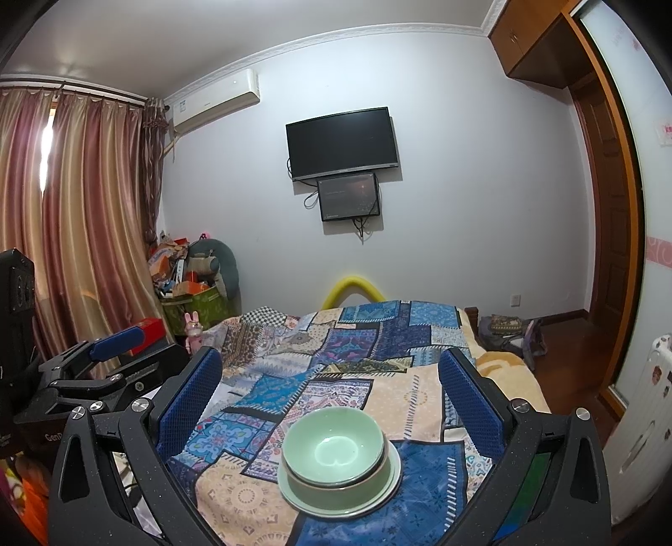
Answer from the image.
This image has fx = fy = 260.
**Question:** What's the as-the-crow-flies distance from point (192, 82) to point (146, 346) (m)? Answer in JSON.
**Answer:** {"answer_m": 2.202}

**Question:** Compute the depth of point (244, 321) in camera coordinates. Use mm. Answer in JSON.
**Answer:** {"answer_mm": 1191}

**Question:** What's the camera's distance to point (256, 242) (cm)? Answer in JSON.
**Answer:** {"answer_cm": 183.6}

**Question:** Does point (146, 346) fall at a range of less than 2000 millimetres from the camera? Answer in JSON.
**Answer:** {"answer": true}

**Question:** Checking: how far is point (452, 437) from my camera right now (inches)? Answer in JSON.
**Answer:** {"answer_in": 13.6}

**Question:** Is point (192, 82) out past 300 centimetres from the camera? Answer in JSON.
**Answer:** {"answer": false}

